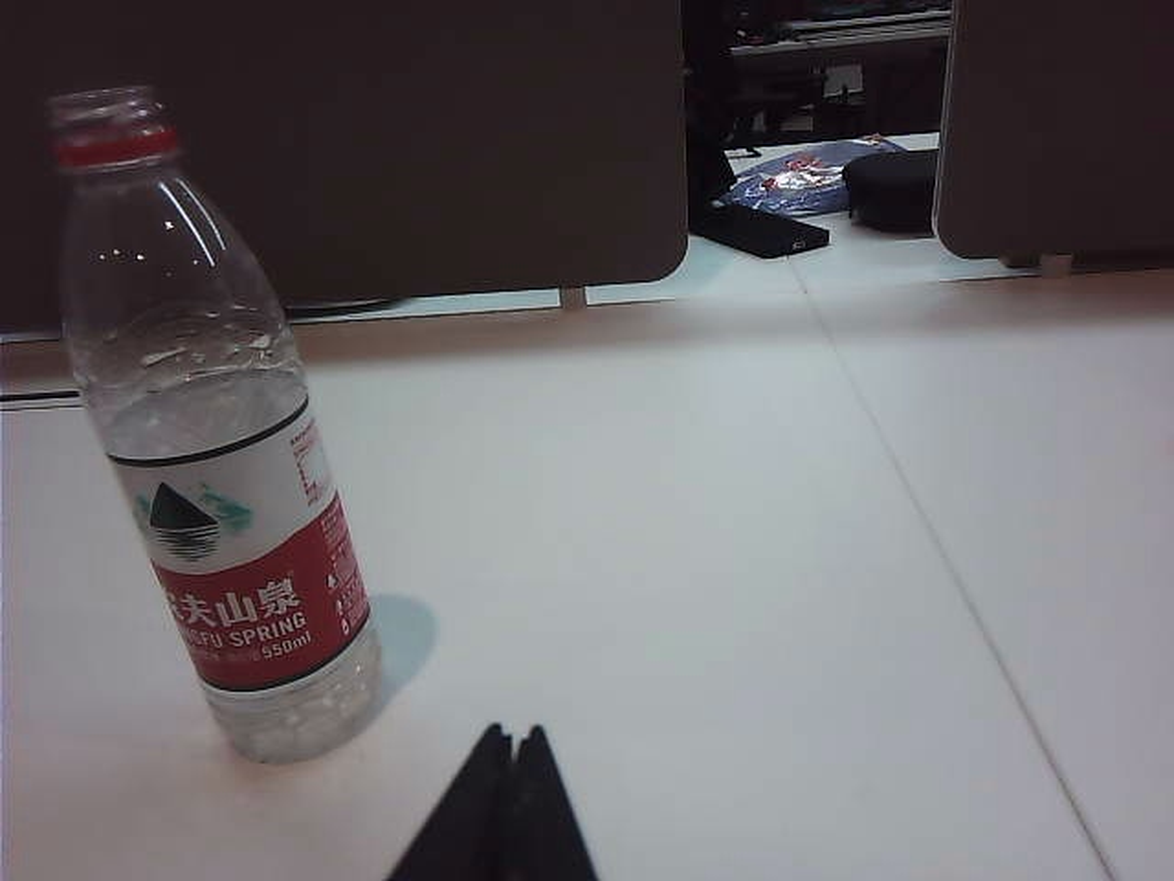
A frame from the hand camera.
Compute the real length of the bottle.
Around 0.224 m
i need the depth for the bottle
Around 0.243 m
